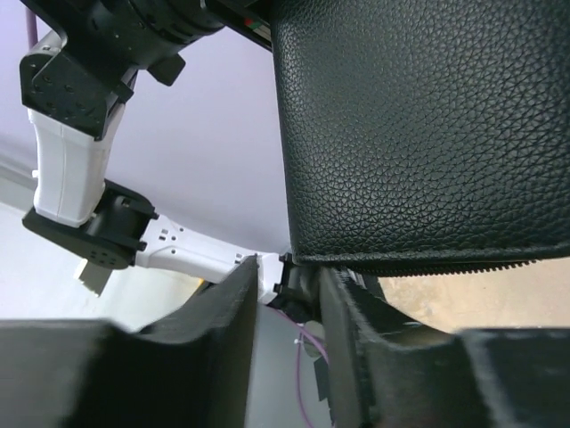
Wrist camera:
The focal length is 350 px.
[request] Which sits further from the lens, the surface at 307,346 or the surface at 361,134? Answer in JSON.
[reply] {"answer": "surface at 307,346"}
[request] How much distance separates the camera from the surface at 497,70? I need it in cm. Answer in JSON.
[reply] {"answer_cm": 8.5}
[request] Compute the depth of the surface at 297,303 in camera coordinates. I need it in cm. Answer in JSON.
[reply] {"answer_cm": 50.3}
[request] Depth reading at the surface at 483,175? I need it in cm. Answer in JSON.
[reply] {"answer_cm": 8.7}
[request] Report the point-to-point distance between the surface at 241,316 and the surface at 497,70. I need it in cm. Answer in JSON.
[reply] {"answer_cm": 8.9}
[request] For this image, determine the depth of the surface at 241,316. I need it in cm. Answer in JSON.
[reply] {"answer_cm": 9.1}
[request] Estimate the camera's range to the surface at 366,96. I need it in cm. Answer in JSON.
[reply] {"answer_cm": 10.9}
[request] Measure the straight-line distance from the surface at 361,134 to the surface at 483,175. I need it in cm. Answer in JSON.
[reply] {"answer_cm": 3.8}
